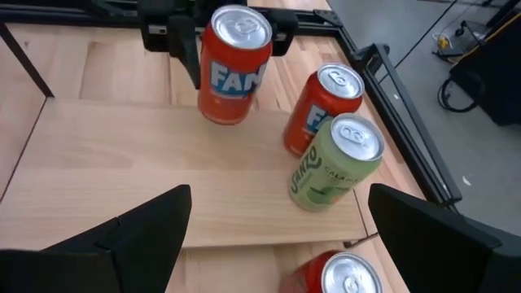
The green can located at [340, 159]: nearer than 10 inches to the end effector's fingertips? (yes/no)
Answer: Yes
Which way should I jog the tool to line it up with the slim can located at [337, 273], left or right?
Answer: Right
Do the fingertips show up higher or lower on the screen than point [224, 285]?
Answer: Higher
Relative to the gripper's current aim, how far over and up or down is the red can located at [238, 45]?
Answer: 1 inch left, then 2 inches up
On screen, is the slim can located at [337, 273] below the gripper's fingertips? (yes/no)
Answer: Yes
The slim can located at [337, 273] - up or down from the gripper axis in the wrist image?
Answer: Down
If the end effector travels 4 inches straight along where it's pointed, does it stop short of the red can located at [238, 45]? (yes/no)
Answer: Yes
